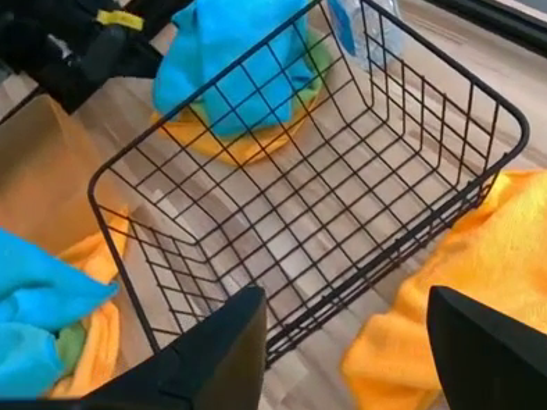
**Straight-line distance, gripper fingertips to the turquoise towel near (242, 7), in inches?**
Close to 17.2 inches.

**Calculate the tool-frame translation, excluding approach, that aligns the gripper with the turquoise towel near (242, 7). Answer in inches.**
Move the gripper 3.3 inches left and 4.2 inches up.

